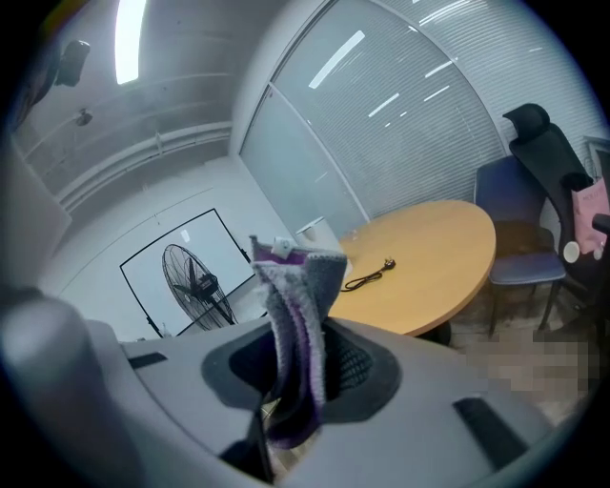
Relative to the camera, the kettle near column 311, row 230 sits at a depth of 53 cm.
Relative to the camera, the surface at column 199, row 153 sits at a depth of 177 cm.
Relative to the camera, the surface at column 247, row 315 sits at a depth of 160 cm.
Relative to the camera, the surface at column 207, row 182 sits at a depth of 176 cm.
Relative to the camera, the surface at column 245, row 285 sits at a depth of 168 cm.
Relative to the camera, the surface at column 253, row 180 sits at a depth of 194 cm.
